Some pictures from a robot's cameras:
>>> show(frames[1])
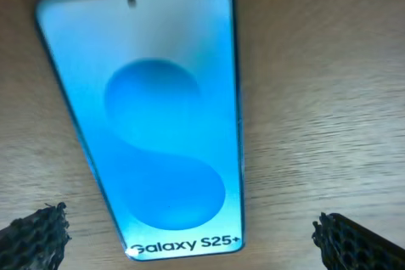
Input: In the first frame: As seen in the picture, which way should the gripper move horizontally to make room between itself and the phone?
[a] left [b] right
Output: [b] right
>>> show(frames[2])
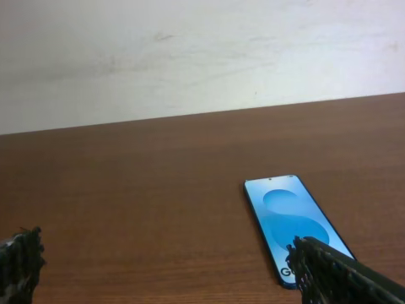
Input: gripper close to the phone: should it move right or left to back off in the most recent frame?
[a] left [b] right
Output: [a] left
